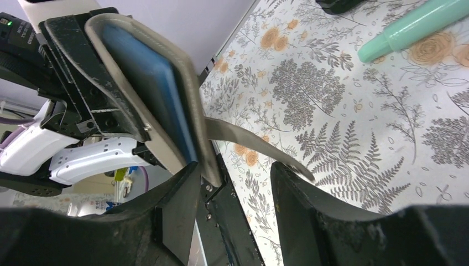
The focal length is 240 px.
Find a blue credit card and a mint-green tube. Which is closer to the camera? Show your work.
Blue credit card: at (145, 67), depth ≈ 11.1 cm
Mint-green tube: at (438, 12), depth ≈ 24.1 cm
Compare the depths: 11.1 < 24.1
Answer: blue credit card
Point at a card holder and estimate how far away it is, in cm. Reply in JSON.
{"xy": [215, 129], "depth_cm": 13.9}
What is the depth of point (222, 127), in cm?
13.7
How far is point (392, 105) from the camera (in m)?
0.276
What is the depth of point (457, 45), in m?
0.245
